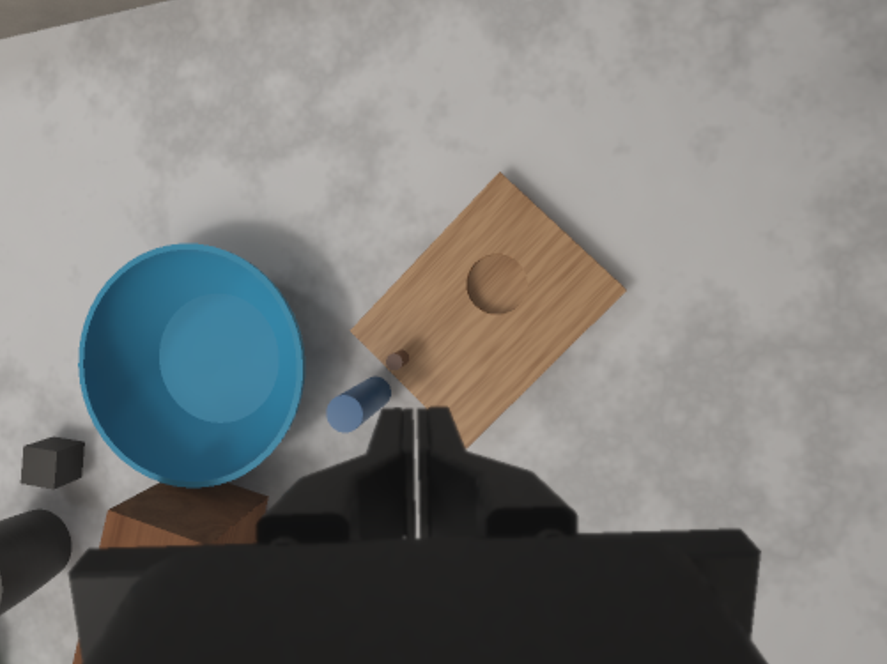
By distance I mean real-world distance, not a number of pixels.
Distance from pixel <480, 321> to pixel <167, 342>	10 inches
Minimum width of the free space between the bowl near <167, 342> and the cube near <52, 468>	2 inches
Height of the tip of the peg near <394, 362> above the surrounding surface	1 inch
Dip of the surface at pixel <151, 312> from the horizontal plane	42°
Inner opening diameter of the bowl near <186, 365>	7 inches
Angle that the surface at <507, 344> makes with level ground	0°
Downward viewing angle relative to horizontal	81°
